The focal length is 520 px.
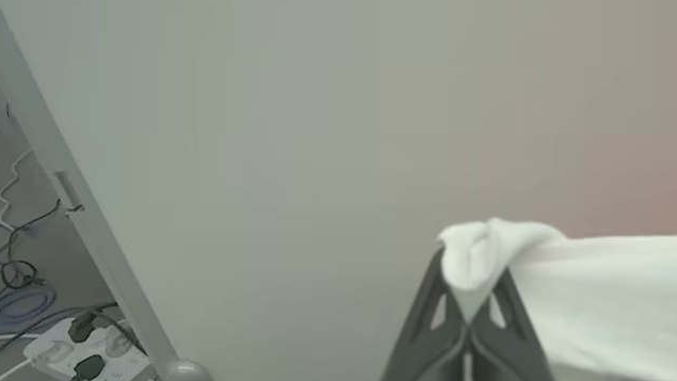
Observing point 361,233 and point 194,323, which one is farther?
point 194,323

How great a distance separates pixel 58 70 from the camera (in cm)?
37.6

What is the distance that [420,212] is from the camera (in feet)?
1.273

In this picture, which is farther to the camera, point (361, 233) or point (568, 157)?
point (361, 233)

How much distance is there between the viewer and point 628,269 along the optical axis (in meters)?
0.121

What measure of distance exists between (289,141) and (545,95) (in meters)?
0.176

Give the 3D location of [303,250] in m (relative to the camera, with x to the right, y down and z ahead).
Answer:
(-0.027, 0.047, 0.422)

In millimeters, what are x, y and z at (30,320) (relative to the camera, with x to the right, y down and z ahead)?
(-550, 238, 1037)

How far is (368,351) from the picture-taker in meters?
0.471

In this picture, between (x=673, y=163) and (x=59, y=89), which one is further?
(x=59, y=89)

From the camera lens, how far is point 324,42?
33.4 cm

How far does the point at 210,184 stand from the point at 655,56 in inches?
12.45

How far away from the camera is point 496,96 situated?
33.3cm

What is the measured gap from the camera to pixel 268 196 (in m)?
0.401

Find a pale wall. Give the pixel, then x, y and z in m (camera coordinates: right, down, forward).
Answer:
(513, 22), at (0.105, -0.102, 0.307)

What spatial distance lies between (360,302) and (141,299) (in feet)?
0.612

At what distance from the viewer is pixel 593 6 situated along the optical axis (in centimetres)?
29.4

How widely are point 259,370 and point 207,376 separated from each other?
52 mm
